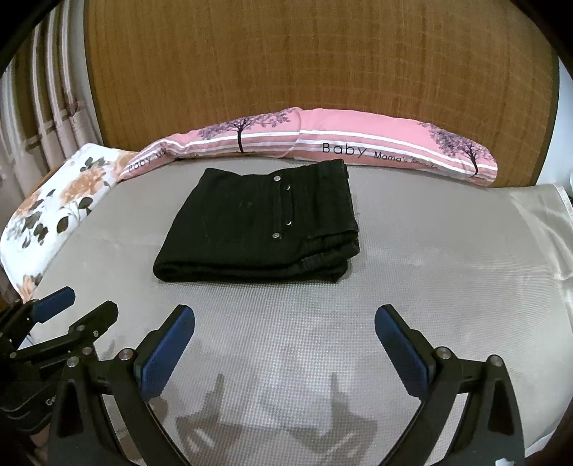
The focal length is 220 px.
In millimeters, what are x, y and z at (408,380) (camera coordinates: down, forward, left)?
(57, 69, -52)

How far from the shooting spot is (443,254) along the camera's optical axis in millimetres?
274

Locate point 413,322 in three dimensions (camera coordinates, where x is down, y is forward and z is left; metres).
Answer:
(0.091, 0.211, -0.147)

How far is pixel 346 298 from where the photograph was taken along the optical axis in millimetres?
245

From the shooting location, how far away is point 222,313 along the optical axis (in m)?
0.240

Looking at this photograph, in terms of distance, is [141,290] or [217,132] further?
[217,132]

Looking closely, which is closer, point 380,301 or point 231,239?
point 380,301

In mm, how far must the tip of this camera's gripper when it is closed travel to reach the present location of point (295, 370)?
108

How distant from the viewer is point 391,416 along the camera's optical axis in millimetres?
144

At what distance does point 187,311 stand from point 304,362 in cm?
14.2

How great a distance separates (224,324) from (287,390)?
0.100m

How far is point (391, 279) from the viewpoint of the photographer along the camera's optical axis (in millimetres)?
256

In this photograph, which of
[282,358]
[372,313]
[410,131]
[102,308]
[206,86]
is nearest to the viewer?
[102,308]

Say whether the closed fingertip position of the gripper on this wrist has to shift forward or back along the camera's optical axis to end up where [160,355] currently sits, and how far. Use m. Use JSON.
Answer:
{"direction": "back", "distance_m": 0.057}

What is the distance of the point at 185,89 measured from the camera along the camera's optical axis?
55.2cm

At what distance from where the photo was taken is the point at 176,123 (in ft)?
2.141

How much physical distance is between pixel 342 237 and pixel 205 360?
200 millimetres

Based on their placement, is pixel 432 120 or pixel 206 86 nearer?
pixel 432 120

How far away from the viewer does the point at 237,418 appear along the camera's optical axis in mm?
157

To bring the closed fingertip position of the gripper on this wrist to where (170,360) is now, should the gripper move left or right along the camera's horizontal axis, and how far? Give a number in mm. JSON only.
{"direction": "left", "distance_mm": 53}

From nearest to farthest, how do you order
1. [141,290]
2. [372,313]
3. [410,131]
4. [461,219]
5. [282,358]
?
1. [282,358]
2. [372,313]
3. [141,290]
4. [461,219]
5. [410,131]

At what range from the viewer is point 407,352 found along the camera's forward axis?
7.3cm

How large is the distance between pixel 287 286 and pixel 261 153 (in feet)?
1.172

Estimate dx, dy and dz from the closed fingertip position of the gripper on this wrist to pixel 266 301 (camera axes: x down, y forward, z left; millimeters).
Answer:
(30, 120, 23)

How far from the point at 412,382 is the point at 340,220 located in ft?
0.664

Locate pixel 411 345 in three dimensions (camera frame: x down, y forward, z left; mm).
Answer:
(42, 73, -52)

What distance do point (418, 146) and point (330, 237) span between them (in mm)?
368
